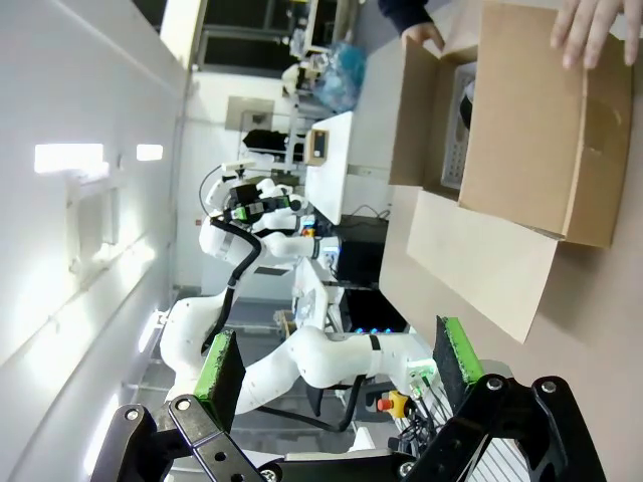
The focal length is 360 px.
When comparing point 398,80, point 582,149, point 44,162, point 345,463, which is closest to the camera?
point 345,463

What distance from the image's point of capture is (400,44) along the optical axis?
2.868 meters

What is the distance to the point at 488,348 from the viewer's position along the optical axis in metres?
0.566

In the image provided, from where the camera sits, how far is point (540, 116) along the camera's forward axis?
32.4cm

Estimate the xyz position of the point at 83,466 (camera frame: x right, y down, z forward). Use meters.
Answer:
(-2.082, 1.910, 2.310)

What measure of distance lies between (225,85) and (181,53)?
944mm

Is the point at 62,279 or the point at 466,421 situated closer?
the point at 466,421

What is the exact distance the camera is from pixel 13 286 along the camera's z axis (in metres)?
1.652

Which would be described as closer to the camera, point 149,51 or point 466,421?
point 466,421

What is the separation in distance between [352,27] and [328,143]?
337.9 centimetres

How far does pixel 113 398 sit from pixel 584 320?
4126 mm

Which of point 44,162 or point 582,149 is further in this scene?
point 44,162

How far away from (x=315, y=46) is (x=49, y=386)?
465.4 centimetres

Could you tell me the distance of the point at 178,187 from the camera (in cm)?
570.2

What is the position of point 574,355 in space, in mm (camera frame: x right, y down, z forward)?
(327, 139, 382)

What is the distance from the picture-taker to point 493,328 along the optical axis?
1.838 ft

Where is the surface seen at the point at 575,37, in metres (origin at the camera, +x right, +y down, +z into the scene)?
(0.251, -0.208, 0.256)

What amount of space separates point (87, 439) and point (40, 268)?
1677mm

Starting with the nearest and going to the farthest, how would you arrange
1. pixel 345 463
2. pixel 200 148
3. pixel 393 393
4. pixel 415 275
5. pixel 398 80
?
1. pixel 345 463
2. pixel 415 275
3. pixel 393 393
4. pixel 398 80
5. pixel 200 148

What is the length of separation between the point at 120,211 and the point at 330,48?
3.129 metres

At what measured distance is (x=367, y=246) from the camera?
202.6 cm

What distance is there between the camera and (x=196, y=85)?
546.7cm

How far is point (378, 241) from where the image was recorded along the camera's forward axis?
2.054 metres
